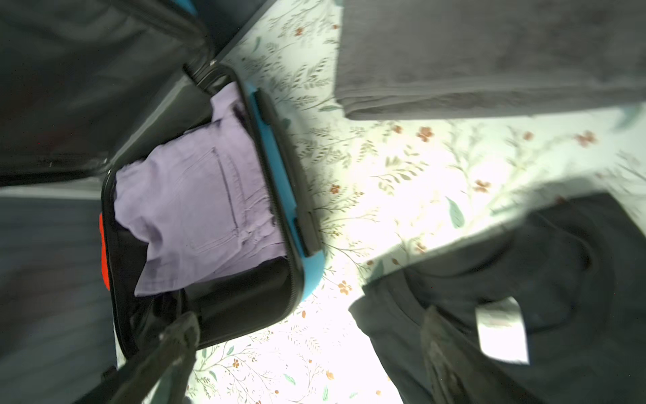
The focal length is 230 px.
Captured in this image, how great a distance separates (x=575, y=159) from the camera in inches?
7.99

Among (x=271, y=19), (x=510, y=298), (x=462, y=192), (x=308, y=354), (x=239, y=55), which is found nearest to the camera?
(x=510, y=298)

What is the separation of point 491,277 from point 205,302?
16.41 inches

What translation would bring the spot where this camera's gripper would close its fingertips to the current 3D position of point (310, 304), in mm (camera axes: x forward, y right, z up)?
(238, -2, -96)

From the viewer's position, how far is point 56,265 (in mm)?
634

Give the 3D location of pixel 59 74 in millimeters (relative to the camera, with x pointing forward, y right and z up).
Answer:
(248, -277, 126)

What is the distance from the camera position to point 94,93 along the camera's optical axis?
0.288 metres

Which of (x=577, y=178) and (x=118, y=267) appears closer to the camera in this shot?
(x=577, y=178)

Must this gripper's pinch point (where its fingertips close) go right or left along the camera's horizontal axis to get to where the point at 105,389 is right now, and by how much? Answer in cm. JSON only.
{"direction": "left", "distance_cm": 4.7}

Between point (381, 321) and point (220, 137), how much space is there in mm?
289

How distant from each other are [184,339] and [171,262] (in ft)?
1.282

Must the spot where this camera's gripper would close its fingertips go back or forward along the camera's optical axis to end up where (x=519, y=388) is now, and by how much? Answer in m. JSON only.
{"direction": "back", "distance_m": 0.036}

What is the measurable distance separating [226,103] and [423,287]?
0.325 meters

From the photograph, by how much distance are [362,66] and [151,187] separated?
0.384m

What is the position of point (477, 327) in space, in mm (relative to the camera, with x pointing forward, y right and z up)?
(211, 155, -114)

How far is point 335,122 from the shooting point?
32.5 centimetres

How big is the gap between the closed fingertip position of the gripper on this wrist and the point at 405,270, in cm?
18.1

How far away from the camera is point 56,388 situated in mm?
561

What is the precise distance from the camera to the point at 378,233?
0.288m

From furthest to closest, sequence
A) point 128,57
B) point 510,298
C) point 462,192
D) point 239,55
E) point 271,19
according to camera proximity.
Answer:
point 239,55, point 271,19, point 128,57, point 462,192, point 510,298

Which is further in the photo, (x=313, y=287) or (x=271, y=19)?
(x=271, y=19)

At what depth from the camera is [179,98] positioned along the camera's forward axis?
336 mm

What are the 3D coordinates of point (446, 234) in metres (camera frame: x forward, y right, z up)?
(0.251, 0.149, -0.039)

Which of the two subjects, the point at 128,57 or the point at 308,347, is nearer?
the point at 128,57

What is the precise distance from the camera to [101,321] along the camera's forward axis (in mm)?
667

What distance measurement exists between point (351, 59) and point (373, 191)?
0.156 m

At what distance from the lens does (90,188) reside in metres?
0.749
